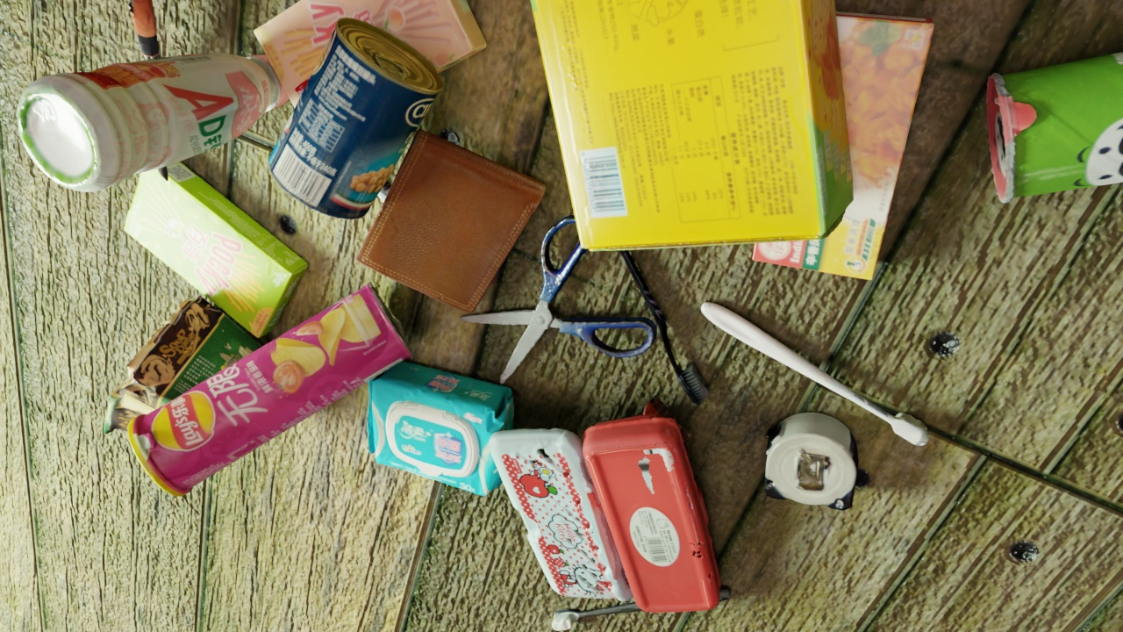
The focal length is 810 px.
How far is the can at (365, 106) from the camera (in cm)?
53.4
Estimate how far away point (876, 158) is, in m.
0.482
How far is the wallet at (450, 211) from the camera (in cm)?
59.5
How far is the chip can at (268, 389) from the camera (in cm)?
63.7
